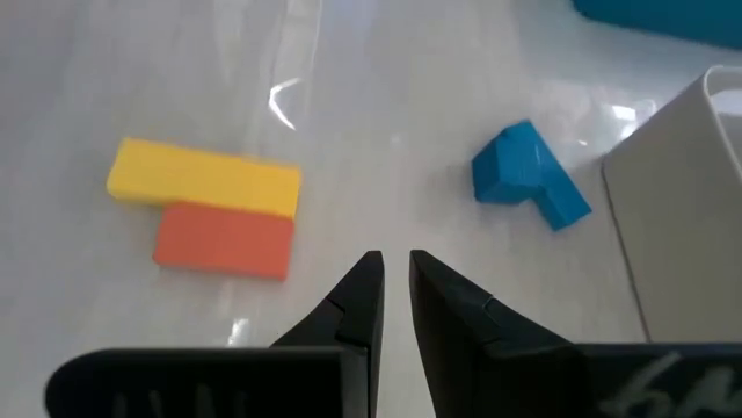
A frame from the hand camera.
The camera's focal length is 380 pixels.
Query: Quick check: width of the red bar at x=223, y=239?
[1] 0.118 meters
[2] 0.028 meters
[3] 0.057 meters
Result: 2
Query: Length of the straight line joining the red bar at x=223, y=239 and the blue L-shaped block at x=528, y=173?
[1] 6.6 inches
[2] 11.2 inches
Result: 1
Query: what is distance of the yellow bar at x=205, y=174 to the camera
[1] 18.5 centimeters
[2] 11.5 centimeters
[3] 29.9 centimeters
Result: 1
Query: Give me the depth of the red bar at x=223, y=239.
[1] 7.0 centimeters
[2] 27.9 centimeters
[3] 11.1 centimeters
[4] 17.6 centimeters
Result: 4
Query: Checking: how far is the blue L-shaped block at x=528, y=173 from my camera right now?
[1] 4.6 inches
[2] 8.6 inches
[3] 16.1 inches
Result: 2
